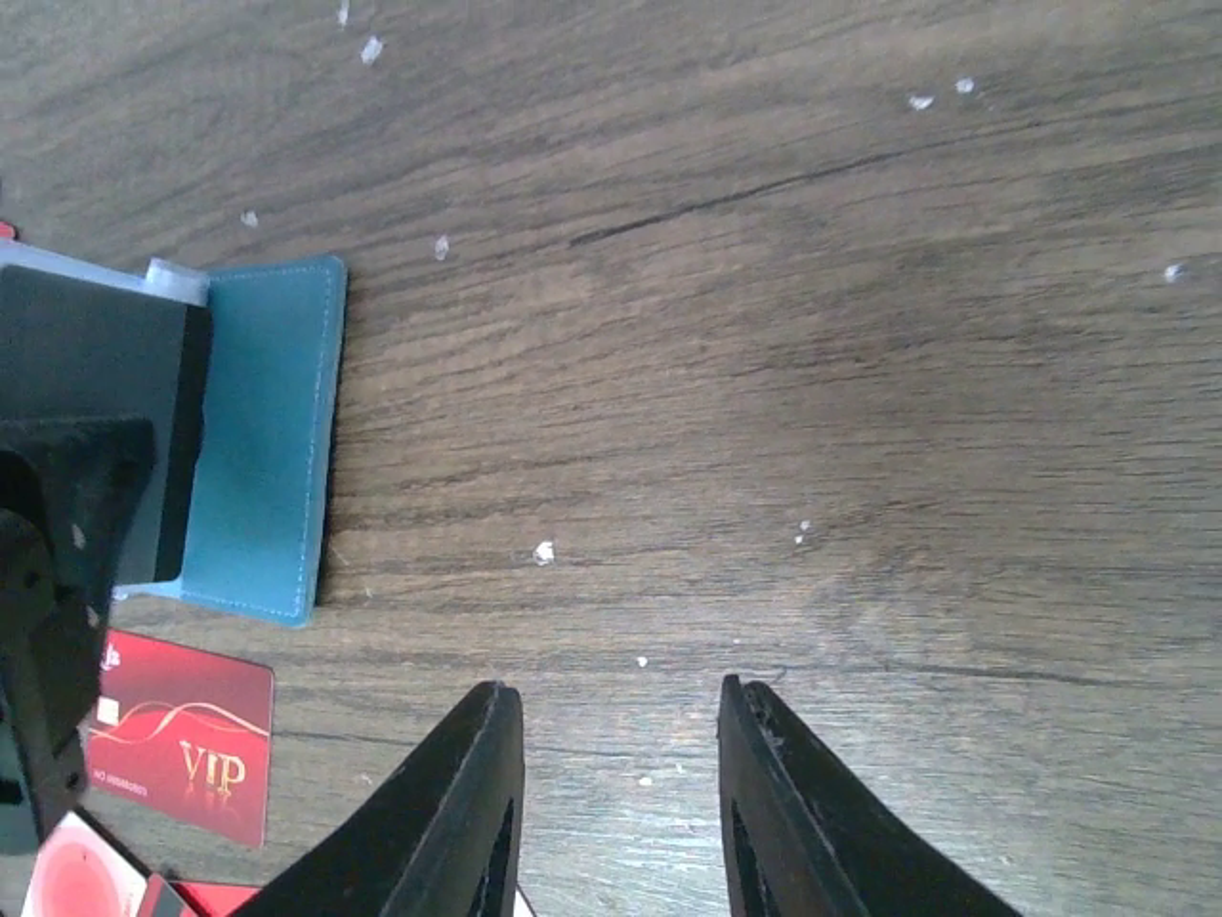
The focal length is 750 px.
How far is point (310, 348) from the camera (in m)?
0.208
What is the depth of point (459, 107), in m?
0.199
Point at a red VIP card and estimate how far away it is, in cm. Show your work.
Position in the image: (180, 725)
Opposite edges: (166, 812), (206, 654)
Apparent size = √((206 - 166)² + (812 - 654)²) = 163 px
Real size ≈ 5.4 cm
Depth = focal length · real size / apparent size = 750 · 5.4 / 163 = 24.8 cm
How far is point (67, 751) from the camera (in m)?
0.134
